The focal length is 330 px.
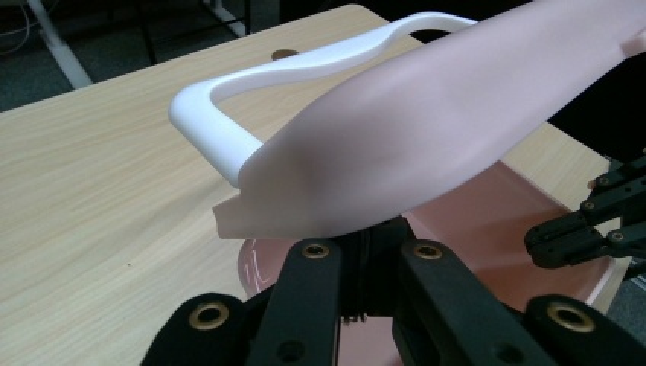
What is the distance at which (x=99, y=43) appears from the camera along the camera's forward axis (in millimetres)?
1446

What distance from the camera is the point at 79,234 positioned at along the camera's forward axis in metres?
0.309

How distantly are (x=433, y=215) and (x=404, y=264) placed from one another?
0.962 ft

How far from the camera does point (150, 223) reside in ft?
1.068

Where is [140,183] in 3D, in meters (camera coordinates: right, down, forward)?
(-0.194, 0.001, 0.351)

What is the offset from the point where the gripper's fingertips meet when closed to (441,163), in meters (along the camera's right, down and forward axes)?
(0.015, -0.012, -0.044)

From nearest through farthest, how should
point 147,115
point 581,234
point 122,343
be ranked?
point 581,234 → point 122,343 → point 147,115

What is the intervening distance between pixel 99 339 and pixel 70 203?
0.143 m

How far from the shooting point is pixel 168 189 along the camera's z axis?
0.351 meters

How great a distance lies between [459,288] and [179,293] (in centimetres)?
28.5

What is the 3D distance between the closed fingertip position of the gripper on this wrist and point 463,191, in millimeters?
227

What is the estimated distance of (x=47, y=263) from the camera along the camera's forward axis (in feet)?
0.950

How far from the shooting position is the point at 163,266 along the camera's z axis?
0.302m

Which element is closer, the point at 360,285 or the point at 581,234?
the point at 360,285

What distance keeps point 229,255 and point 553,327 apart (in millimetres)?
296

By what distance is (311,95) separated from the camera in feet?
1.568

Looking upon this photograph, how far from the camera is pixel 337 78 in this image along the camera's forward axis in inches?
20.16

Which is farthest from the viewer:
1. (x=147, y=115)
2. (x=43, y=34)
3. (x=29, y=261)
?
(x=43, y=34)

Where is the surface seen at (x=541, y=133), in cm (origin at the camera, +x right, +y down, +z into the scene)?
(33.0, -7.5, 49.6)

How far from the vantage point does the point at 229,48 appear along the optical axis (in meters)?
0.520

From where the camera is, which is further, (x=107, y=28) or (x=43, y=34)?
(x=107, y=28)

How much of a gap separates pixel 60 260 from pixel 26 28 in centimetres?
168.9

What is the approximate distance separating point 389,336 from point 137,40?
170.3 cm

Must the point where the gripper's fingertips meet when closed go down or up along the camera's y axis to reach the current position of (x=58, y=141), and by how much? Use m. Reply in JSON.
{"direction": "up", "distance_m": 0.055}

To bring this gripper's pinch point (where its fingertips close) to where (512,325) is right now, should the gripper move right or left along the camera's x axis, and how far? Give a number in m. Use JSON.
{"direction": "right", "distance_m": 0.021}

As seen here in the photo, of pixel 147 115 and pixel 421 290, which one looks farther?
pixel 147 115

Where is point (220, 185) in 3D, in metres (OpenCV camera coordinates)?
(-0.113, 0.002, 0.364)
